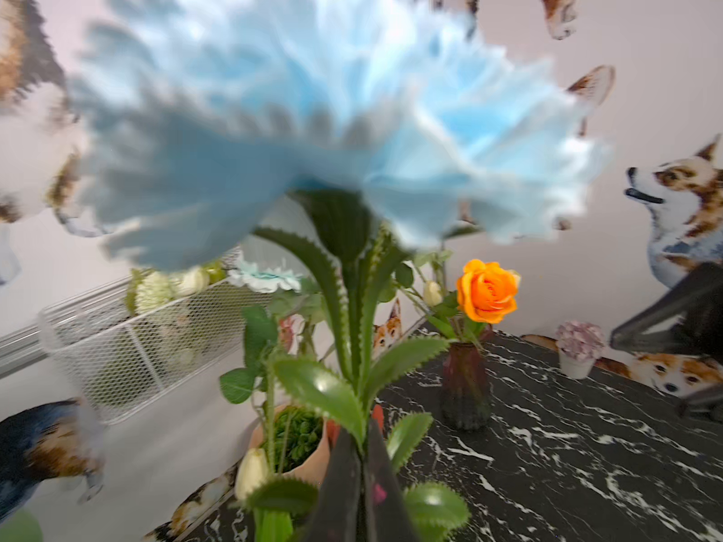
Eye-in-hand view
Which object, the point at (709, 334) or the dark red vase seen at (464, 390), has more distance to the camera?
dark red vase seen at (464, 390)
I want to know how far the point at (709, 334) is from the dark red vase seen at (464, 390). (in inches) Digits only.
16.1
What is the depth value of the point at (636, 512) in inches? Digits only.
18.3
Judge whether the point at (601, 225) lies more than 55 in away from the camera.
No
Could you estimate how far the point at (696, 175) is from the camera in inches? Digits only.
19.9
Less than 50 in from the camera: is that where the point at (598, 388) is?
Yes
